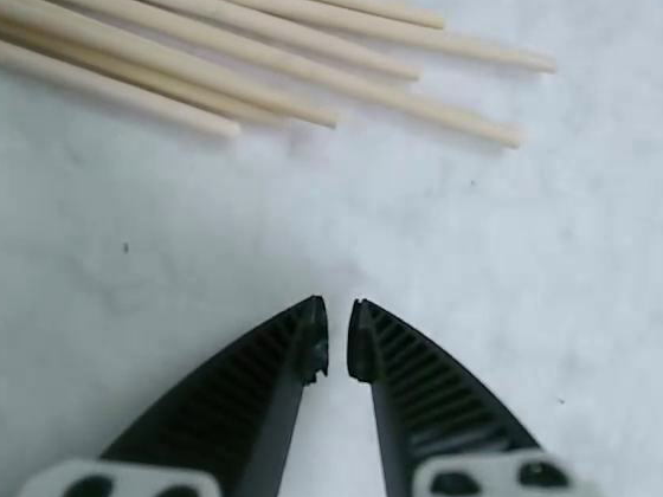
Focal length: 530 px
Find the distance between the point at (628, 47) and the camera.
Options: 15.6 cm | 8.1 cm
15.6 cm
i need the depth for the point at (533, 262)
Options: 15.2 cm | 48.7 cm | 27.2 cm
15.2 cm
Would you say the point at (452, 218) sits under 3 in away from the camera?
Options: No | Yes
No
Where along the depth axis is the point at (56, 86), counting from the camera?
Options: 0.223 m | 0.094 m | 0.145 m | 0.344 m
0.145 m
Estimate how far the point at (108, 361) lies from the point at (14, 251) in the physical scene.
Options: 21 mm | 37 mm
37 mm
